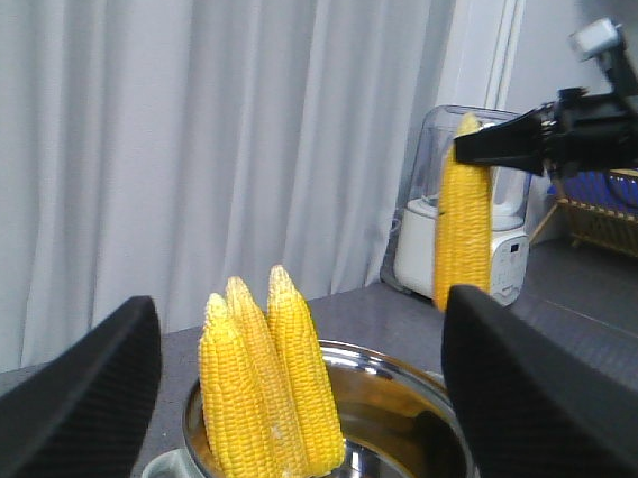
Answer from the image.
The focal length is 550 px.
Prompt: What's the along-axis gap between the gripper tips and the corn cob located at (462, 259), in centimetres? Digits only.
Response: 30.0

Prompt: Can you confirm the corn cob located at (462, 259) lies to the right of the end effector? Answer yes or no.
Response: yes

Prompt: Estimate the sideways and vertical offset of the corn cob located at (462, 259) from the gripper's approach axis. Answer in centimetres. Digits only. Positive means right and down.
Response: [14.0, 15.0]

